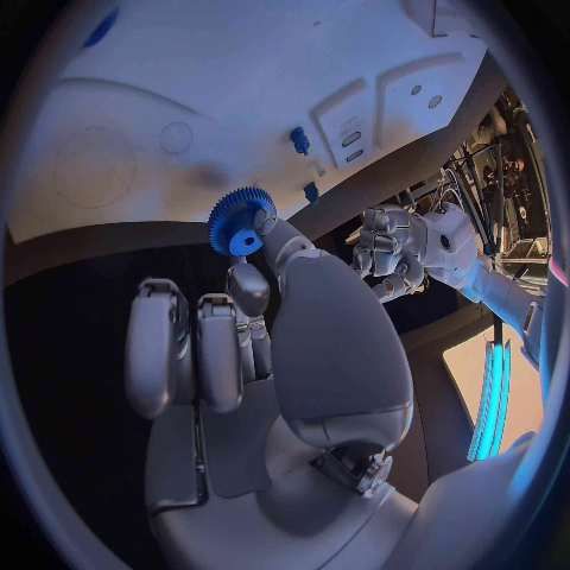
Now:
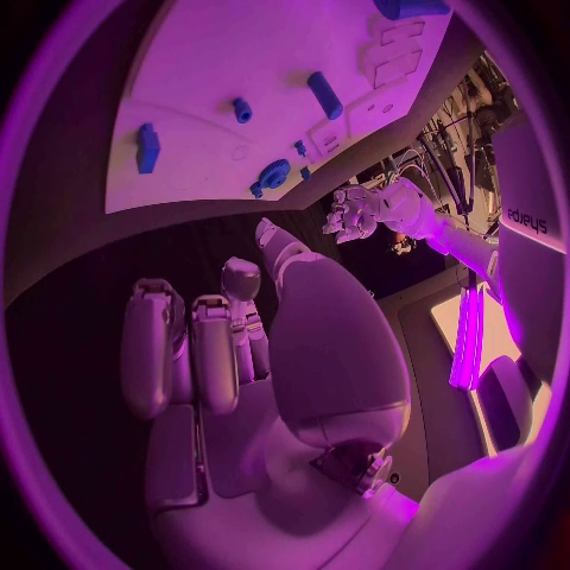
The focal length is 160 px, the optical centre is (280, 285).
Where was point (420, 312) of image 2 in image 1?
[431, 355]
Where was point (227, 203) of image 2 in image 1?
[196, 227]
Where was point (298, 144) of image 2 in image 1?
[297, 133]
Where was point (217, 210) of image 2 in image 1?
[184, 236]
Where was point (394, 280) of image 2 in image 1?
[405, 320]
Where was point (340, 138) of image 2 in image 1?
[365, 138]
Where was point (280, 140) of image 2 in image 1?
[260, 119]
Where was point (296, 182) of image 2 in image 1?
[298, 205]
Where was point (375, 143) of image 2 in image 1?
[405, 162]
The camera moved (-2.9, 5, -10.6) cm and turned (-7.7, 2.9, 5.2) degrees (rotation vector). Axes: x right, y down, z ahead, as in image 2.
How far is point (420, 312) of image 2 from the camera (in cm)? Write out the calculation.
Same point in image 1: (431, 355)
Lens distortion: too large to triangulate
Estimated depth: about 190.0 cm
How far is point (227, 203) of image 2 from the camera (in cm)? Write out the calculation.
Same point in image 1: (196, 227)
Lens distortion: too large to triangulate
Estimated depth: about 29.0 cm
